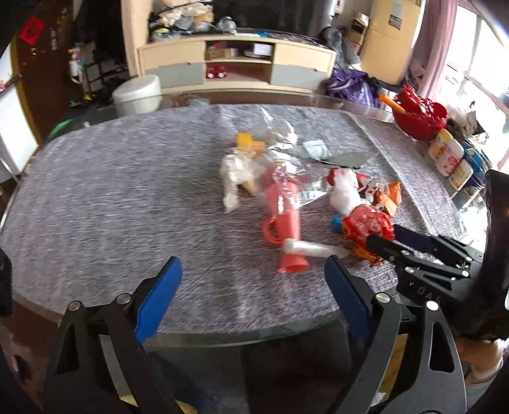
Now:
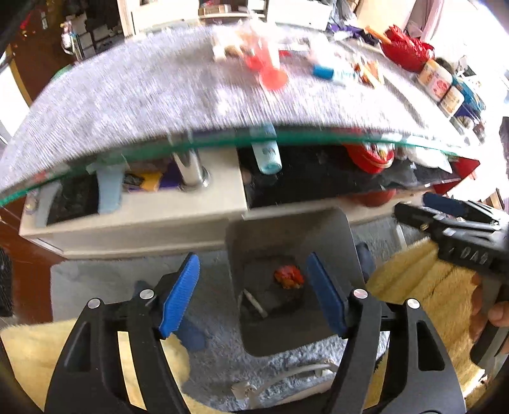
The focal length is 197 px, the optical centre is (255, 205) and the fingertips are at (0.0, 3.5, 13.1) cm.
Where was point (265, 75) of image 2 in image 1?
[284, 256]
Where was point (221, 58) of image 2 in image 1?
[234, 209]
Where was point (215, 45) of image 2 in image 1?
[227, 194]
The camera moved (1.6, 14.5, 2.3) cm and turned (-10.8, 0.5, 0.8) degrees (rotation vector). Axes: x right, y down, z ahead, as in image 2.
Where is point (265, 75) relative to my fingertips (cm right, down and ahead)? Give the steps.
In image 1: (284, 256)
Lens distortion: too large to triangulate
Depth ~ 15.5 cm
Right of the camera ~ 0.9 cm
Down from the camera ~ -12.1 cm
Offset = (right, down, depth) - fingertips = (0.9, -12.1, 15.5) - (0.0, 3.5, 13.1) = (0.9, -15.6, 2.4) cm
Would closing now pinch that exact spot? no
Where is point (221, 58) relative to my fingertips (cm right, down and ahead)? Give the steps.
In image 1: (234, 209)
Lens distortion: too large to triangulate
Depth ~ 19.0 cm
Right of the camera ~ -4.2 cm
Down from the camera ~ -18.0 cm
Offset = (right, down, depth) - fingertips = (-4.2, -18.0, 19.0) - (0.0, 3.5, 13.1) = (-4.2, -21.5, 5.9) cm
Would closing now pinch that exact spot? no
